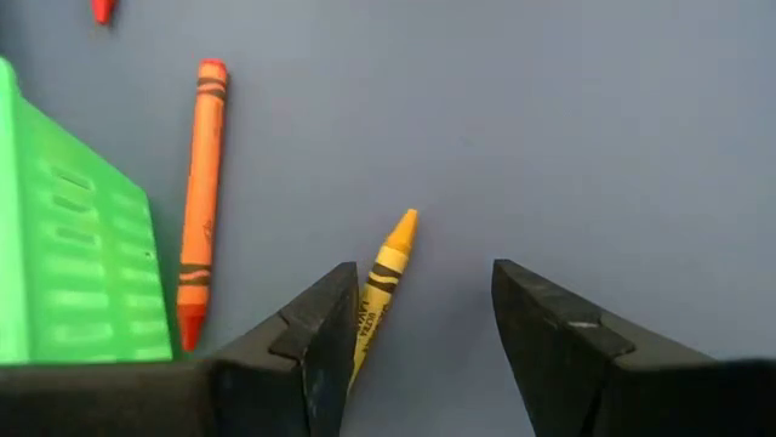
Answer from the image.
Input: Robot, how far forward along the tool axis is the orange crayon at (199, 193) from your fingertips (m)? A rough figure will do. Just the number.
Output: 0.02
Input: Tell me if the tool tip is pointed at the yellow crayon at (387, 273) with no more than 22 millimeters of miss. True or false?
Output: True.
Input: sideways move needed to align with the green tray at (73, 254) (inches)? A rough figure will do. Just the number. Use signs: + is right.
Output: -3
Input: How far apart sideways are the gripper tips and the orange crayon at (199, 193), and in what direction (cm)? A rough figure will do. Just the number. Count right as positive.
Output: -7
